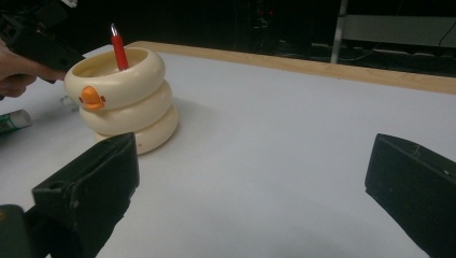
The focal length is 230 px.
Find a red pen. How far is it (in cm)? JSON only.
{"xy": [118, 51], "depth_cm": 26.6}
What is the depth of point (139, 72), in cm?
22.6
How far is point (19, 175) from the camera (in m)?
0.27
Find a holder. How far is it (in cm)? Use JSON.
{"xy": [124, 101], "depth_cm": 22.4}
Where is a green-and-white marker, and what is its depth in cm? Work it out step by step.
Pixel: (13, 122)
Edges: (11, 111), (16, 129)
Apparent size = sqrt((16 - 11)^2 + (129 - 111)^2) = 19 px
Physical size ≈ 2.6 cm
Depth = focal length * physical size / apparent size = 230 * 2.6 / 19 = 31.5 cm
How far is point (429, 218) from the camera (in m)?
0.06
